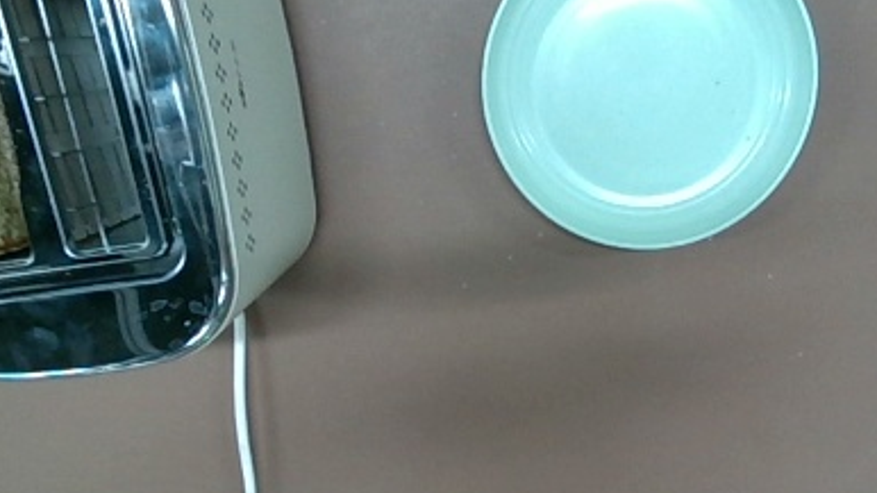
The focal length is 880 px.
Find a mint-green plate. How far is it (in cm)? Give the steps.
Position in the image: (653, 46)
Opposite edges: (482, 78), (816, 78)
Size in the image = 816 - 482 = 334 px
Actual size ≈ 19.9 cm
Distance from the camera = focal length × actual size / size in the image = 880 × 19.9 / 334 = 52.4 cm
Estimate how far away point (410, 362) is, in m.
0.590
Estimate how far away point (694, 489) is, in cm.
61.6
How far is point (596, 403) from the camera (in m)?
0.599
